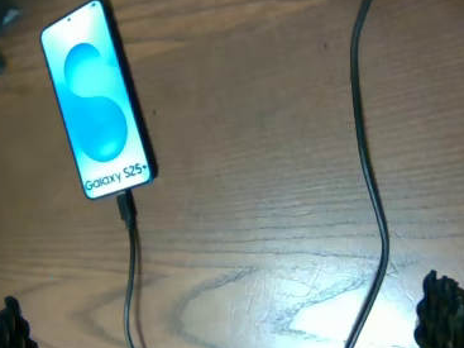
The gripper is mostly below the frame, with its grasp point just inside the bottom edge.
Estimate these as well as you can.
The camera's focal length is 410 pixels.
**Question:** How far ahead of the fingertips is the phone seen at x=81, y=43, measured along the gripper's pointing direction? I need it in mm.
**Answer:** 286 mm

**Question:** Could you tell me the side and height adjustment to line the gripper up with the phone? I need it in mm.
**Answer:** 110 mm left, then 34 mm up

